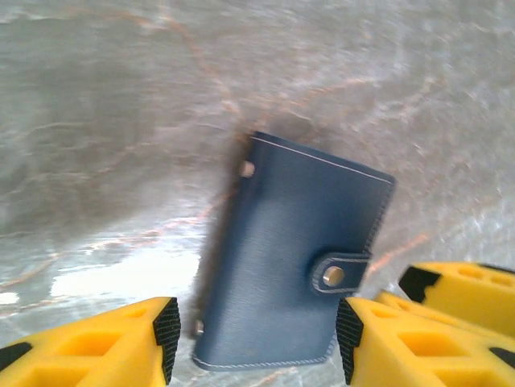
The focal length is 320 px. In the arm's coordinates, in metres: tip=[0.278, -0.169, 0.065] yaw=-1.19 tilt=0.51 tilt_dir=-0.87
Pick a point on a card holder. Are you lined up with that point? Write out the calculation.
Card holder: at (310, 207)
Where the gripper would land: (201, 243)
Offset right in the image: about 0.042 m
Offset up in the image: about 0.014 m
Image right, in the arm's axes = (cos(yaw), sin(yaw)) = (cos(-1.19), sin(-1.19)) = (0.372, -0.928)
Image up, in the arm's axes = (-sin(yaw), cos(yaw)) = (0.928, 0.372)
Move = offset right * image right + offset up * image up = 0.042 * (0.372, -0.928) + 0.014 * (0.928, 0.372) = (0.029, -0.034) m
New position = tip + move = (0.278, -0.169) + (0.029, -0.034) = (0.307, -0.203) m
Length of the move = sqrt(0.029^2 + (-0.034)^2) = 0.045 m
Lined up (within 0.02 m)? 0.045 >= 0.02, so no
